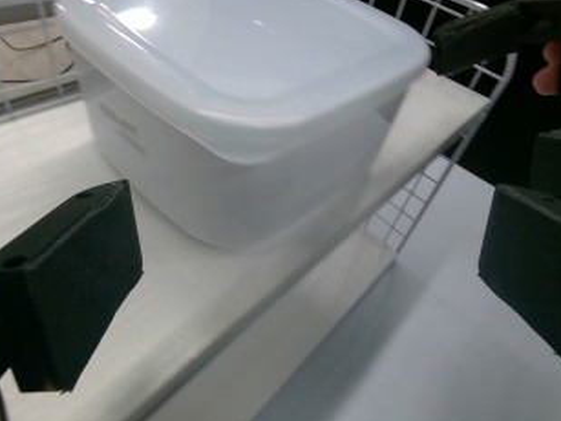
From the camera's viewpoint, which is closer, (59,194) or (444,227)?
(59,194)

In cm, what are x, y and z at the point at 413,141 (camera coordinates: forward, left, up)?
(23.0, -7.8, 4.0)

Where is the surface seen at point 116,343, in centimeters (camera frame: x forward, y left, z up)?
(12.6, 5.2, -4.2)

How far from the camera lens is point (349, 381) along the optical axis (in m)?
0.333

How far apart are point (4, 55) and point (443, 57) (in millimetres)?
1926

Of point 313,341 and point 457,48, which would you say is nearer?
point 457,48

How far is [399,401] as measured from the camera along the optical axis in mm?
329

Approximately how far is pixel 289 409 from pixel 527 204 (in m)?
0.290

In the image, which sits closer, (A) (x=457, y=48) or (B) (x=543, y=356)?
(A) (x=457, y=48)

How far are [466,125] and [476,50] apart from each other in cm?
7.3

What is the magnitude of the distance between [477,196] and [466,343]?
229mm

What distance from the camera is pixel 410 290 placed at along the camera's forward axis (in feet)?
1.341

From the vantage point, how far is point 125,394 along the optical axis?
0.380 ft

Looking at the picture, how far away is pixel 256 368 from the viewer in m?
0.314

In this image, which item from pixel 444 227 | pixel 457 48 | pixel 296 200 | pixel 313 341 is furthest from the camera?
pixel 444 227

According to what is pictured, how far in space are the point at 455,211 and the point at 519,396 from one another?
8.86 inches

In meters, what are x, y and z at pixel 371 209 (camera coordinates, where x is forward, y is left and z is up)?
(0.192, -0.044, 0.000)

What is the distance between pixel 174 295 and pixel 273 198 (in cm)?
5.0

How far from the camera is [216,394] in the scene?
0.296m

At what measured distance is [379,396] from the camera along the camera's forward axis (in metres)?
0.329

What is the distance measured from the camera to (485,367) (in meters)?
0.364

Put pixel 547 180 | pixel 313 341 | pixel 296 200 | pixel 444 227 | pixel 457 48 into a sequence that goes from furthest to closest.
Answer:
pixel 444 227 → pixel 313 341 → pixel 457 48 → pixel 296 200 → pixel 547 180

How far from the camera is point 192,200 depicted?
0.149 metres
